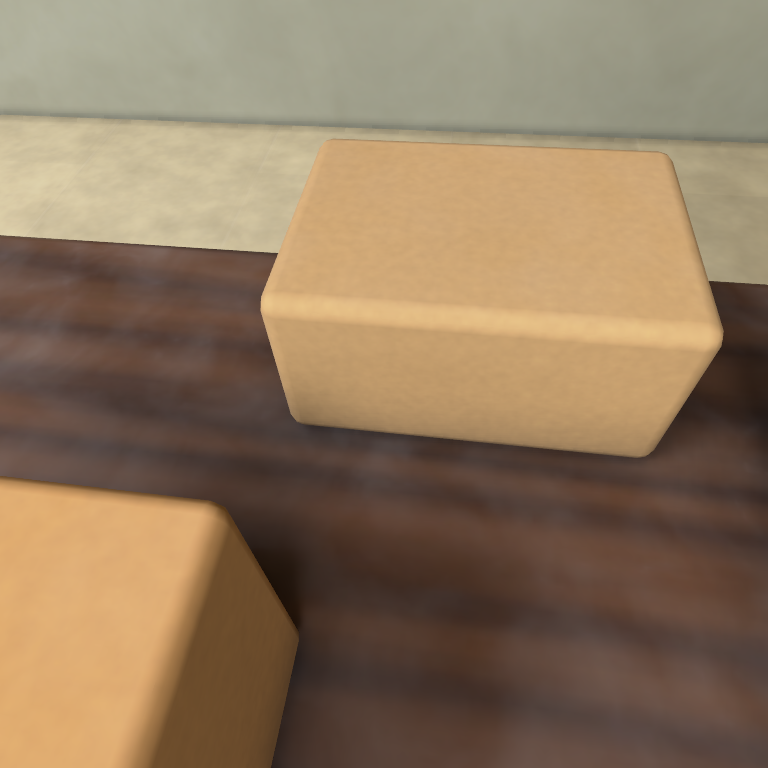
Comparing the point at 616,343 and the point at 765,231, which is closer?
the point at 616,343

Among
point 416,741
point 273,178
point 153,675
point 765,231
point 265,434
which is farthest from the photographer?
point 273,178

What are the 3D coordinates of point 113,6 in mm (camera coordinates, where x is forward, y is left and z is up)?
(1765, 842, 1175)

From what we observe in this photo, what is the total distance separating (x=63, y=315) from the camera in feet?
1.16

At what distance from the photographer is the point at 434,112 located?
188.4 cm

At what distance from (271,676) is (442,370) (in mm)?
131

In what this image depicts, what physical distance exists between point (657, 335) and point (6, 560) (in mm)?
212

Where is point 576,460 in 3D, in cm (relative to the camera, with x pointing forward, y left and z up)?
(27.7, -9.4, -3.7)

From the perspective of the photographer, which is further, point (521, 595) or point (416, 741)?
point (521, 595)

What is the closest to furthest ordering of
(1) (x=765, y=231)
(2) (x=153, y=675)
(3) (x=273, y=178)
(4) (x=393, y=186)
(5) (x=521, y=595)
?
(2) (x=153, y=675) → (5) (x=521, y=595) → (4) (x=393, y=186) → (1) (x=765, y=231) → (3) (x=273, y=178)

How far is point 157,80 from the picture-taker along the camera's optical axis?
76.08 inches

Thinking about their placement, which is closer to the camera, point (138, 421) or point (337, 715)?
point (337, 715)

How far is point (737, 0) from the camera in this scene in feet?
5.01

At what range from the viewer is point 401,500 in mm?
267

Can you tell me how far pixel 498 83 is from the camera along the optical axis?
70.19 inches

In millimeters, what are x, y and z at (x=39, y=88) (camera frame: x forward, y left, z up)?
(2017, 1225, 1051)

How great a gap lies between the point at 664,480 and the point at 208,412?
23.1 centimetres

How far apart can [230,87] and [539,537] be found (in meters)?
2.06

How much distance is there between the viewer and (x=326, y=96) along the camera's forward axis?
189.3 centimetres

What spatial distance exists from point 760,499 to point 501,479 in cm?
11.7

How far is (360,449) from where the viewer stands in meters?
0.28

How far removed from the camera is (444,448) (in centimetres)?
28.3

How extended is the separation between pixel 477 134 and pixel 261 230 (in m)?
0.82
